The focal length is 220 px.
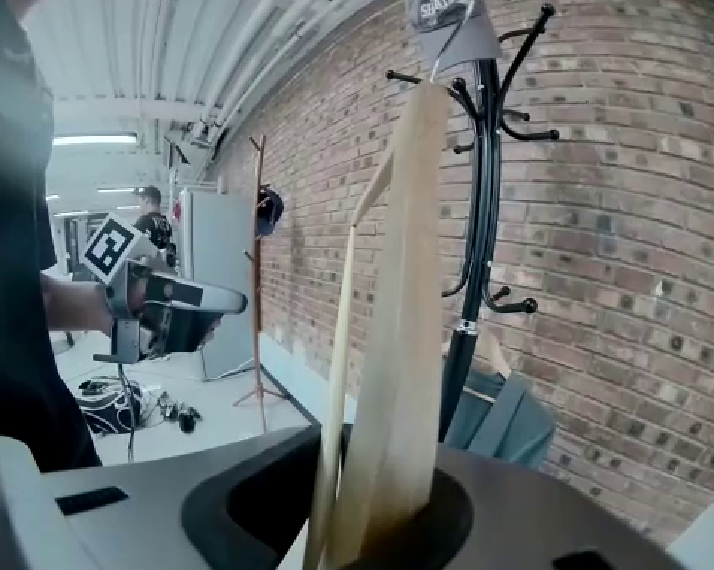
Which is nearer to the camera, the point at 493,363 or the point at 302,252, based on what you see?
the point at 493,363

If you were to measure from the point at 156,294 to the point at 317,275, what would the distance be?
1065 mm

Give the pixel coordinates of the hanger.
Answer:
(405, 323)

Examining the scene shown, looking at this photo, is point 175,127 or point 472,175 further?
point 175,127

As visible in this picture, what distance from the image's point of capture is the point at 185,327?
0.726 ft

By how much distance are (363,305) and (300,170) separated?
0.922 m

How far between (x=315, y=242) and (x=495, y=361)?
103.7cm

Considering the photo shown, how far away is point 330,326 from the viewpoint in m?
1.183

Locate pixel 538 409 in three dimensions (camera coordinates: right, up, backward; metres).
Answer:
(0.387, -0.245, -0.366)

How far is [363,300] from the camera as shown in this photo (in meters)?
1.010

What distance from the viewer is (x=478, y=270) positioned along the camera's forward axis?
1.292 feet

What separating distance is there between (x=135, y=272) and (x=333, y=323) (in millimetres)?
1023

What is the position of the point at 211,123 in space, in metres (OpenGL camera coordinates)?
(-1.537, 1.847, -1.964)

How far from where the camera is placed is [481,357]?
456 millimetres

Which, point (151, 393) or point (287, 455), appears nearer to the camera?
point (287, 455)

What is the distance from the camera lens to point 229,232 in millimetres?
1566

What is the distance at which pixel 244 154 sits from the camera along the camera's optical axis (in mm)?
2032

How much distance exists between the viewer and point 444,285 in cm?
74.3
